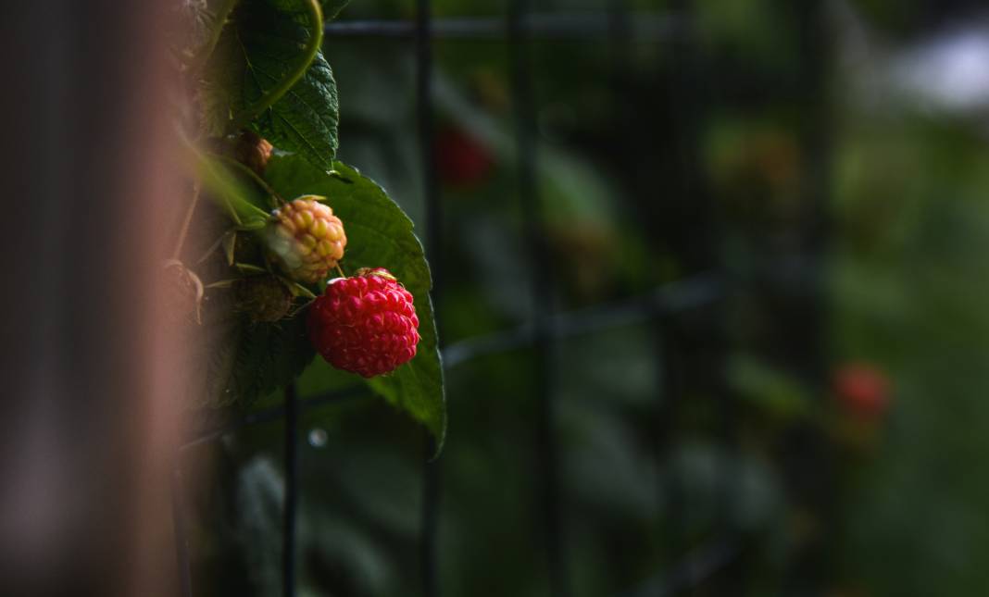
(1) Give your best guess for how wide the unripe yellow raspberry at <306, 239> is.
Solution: The unripe yellow raspberry at <306, 239> is roughly 1.5 cm across.
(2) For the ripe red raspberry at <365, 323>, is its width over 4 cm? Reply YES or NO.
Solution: NO
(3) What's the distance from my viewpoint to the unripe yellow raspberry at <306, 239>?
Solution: The distance between the camera and the unripe yellow raspberry at <306, 239> comes out to 29.2 cm.
